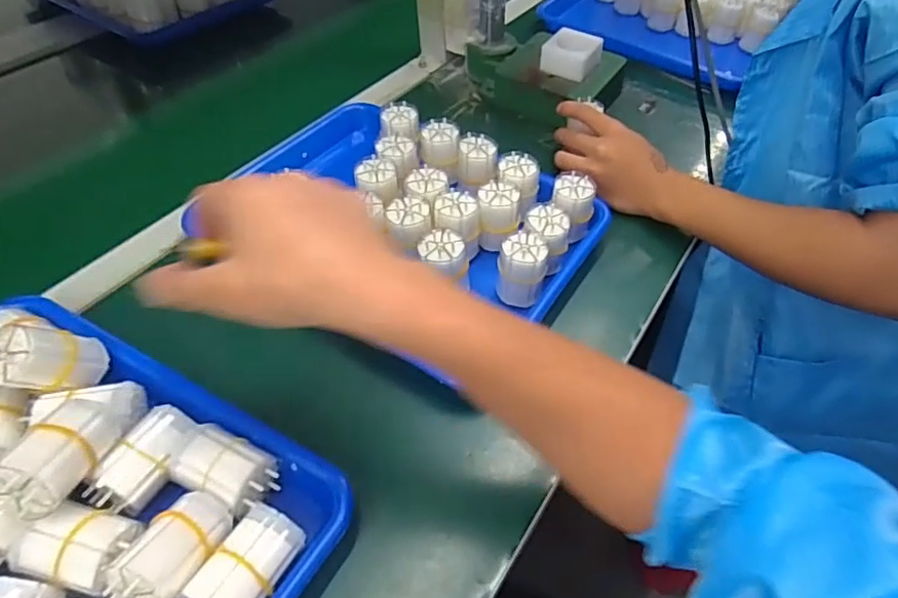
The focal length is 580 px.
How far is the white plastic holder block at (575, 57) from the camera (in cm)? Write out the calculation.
Edges: (541, 46), (599, 62)
Actual size ≈ 7.3 cm
Apparent size = √((599 - 541)² + (62 - 46)²) = 60 px
Distance = focal length × actual size / apparent size = 580 × 7.3 / 60 = 70.6 cm
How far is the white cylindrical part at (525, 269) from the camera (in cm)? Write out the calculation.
Edges: (528, 231), (514, 307)
Actual size ≈ 6.4 cm
Apparent size = √((528 - 514)² + (307 - 231)²) = 77 px
Distance = focal length × actual size / apparent size = 580 × 6.4 / 77 = 48.2 cm
